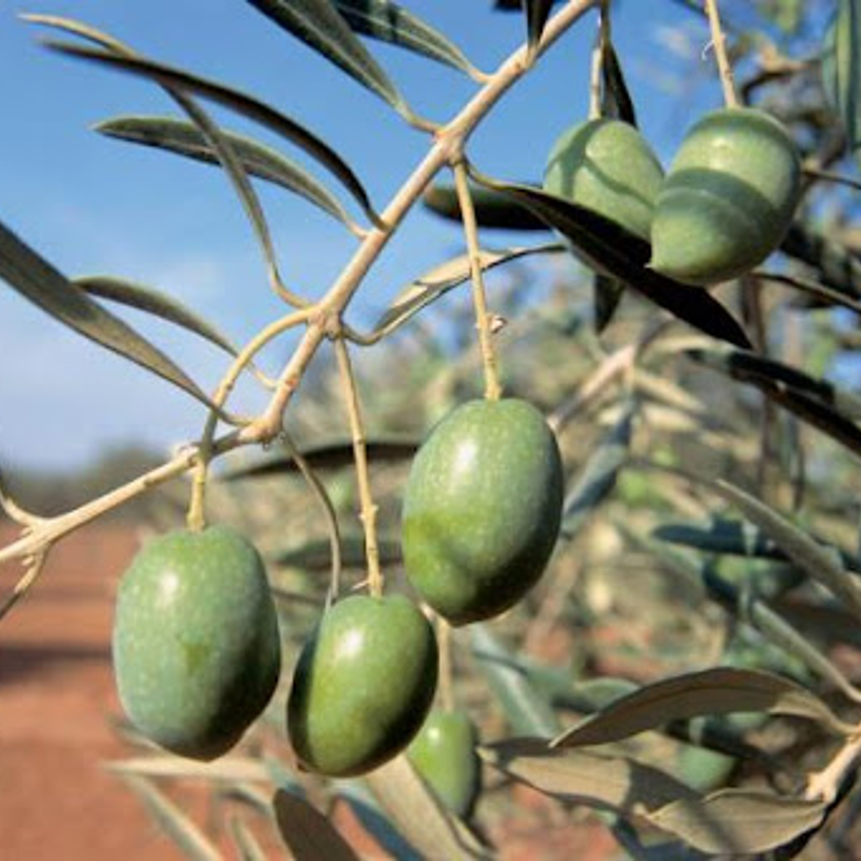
The olive at column 195, row 640 sits 0.209 meters from the camera.
The actual distance between the olive stem at column 362, row 470 and the olive at column 195, row 640 is close to 0.028 meters.
The olive at column 195, row 640 is roughly 0.018 meters across.
The estimated length of the olive stem at column 362, row 470 is 0.030 meters.
